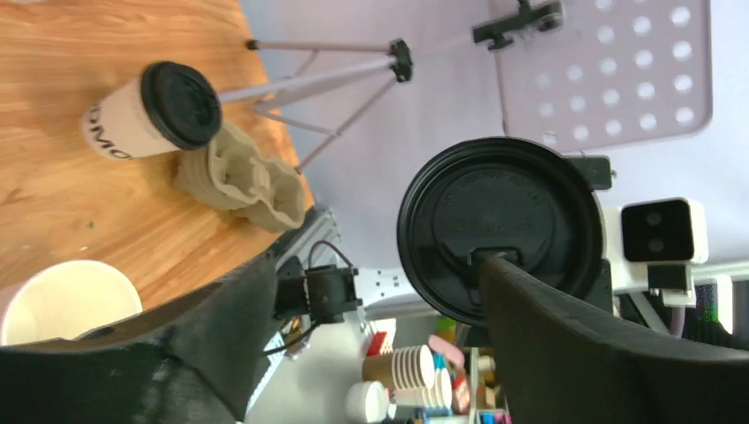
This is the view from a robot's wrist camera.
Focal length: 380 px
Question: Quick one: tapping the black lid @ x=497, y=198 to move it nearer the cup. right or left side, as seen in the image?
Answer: right

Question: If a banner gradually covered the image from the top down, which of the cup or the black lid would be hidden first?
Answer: the cup

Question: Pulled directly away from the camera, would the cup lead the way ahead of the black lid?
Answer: yes

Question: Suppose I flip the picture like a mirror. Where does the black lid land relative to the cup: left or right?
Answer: left

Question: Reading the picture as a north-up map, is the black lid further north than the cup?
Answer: no

